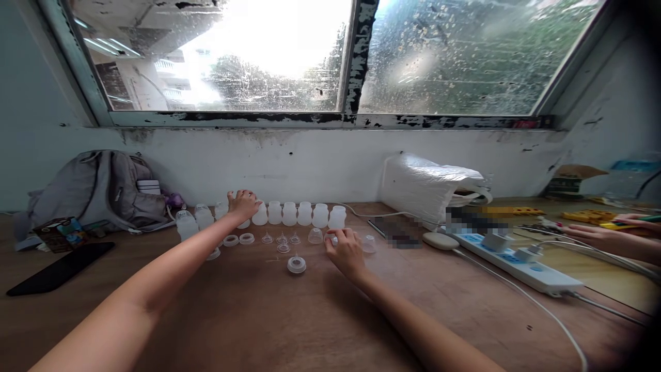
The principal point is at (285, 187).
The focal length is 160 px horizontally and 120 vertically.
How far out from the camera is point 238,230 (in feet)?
1.71

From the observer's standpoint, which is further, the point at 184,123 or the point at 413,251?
the point at 184,123

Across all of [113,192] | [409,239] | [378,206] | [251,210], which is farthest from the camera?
[378,206]

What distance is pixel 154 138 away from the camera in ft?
1.95

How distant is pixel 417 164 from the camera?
57.9cm

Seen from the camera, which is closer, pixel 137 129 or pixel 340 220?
pixel 340 220

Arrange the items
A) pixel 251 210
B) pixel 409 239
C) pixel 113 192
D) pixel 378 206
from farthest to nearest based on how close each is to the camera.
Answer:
pixel 378 206
pixel 113 192
pixel 409 239
pixel 251 210

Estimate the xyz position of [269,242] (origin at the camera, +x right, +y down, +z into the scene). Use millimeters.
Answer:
(-47, 218, 484)

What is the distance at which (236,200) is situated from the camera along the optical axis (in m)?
0.44

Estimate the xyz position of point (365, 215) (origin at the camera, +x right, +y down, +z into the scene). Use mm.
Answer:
(314, 149, 641)

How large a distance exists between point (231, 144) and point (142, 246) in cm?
51.6

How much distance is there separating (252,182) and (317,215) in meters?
0.33

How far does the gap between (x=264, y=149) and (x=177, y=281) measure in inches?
21.82

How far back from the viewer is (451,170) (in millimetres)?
483

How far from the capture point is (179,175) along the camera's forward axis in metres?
0.67

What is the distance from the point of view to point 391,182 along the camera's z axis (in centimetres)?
65.4

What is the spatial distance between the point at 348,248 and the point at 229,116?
666mm

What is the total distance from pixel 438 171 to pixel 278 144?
0.53 metres

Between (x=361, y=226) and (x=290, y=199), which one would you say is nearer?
(x=361, y=226)

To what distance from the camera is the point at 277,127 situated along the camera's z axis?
0.64 metres

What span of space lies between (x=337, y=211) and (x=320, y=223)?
3.38 inches

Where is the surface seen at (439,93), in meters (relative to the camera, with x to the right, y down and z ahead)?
(0.632, -0.504, 0.671)

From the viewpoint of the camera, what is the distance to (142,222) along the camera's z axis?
581 mm
